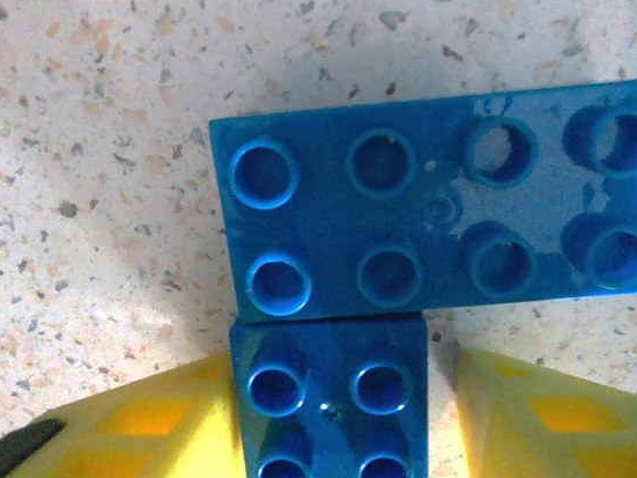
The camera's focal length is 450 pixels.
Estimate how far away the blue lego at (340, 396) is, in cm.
7.3
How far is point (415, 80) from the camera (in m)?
0.08
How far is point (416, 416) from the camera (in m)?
0.07
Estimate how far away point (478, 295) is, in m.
0.07
